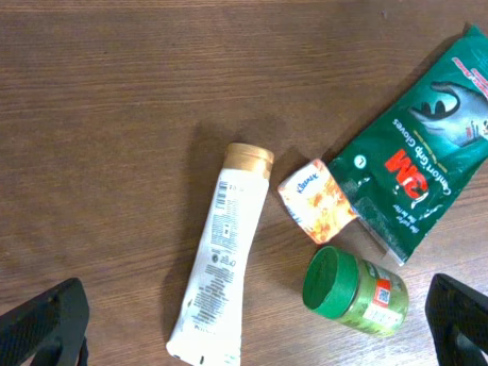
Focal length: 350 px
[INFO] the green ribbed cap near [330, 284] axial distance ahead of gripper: 17.0 cm.
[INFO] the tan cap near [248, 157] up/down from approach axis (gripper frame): Down: 5.5 cm.
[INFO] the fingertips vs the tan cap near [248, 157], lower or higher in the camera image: Lower.
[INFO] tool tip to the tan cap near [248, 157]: 23.2 cm.
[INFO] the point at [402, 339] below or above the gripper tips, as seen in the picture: Below.
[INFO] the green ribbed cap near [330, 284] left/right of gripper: Right.
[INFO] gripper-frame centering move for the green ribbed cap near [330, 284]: Right: 6.6 cm / down: 15.7 cm.
